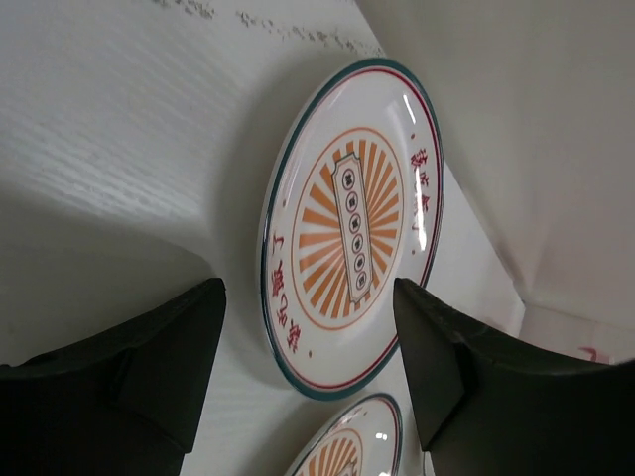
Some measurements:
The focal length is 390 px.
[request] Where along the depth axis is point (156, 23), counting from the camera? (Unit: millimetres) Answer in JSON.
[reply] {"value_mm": 111}
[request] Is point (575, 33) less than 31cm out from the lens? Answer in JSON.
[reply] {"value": true}
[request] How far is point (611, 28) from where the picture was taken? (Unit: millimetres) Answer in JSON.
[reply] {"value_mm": 167}
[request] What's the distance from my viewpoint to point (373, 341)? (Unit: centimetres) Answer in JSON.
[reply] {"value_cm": 25.3}
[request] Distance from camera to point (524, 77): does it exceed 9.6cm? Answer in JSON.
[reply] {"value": true}
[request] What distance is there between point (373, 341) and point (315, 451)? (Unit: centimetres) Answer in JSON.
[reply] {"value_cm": 7.5}
